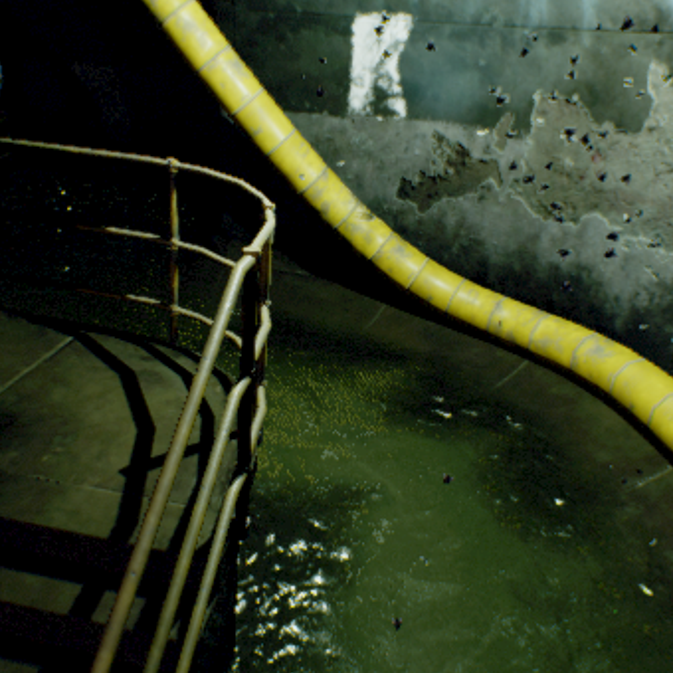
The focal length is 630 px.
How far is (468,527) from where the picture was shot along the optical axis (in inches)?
174

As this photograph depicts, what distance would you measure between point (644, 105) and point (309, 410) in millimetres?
3639

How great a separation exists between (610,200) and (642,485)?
2.30 m

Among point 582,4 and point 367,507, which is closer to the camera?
point 367,507

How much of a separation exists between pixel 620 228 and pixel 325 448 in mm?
3023

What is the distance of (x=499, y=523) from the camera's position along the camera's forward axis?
4494mm

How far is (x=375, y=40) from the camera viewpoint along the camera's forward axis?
6079mm

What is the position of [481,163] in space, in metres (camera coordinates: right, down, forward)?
(1.41, -1.70, 6.08)

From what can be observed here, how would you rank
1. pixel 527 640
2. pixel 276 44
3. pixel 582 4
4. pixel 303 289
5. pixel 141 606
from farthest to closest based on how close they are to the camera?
pixel 303 289 → pixel 276 44 → pixel 582 4 → pixel 527 640 → pixel 141 606

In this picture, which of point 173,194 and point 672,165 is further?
point 672,165

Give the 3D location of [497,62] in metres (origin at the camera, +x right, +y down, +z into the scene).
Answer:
(1.46, -2.51, 5.63)

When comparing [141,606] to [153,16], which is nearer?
[141,606]

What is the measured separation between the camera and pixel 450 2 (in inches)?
220

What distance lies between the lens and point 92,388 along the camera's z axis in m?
3.72

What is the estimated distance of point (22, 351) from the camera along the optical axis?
4.05 meters

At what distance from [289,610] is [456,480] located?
68.4 inches

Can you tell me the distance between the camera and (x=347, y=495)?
4607 millimetres

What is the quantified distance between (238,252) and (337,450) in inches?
126

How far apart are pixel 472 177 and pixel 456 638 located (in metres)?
4.18

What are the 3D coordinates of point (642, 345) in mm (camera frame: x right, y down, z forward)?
(2489, 50, 5244)

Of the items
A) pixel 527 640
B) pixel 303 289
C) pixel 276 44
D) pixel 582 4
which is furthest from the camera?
pixel 303 289

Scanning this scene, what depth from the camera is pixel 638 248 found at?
16.9 ft

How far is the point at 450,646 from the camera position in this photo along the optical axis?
3.57 m
